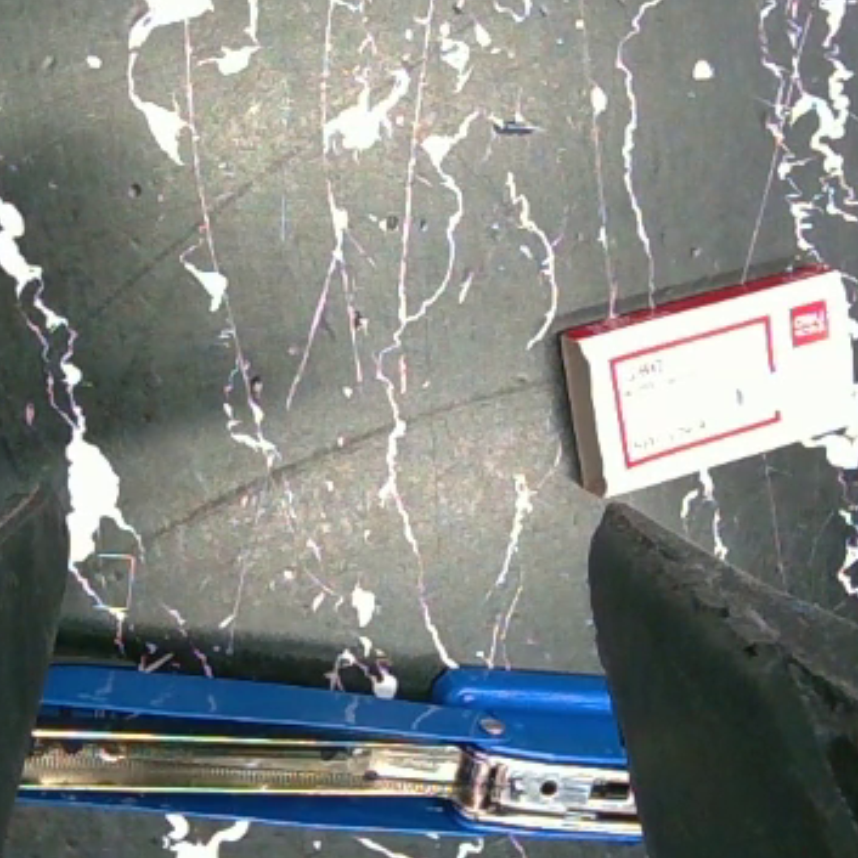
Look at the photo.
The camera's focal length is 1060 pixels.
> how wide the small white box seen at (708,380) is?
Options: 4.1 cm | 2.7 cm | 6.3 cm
4.1 cm
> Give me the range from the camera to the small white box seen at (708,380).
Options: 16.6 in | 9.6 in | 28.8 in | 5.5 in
9.6 in
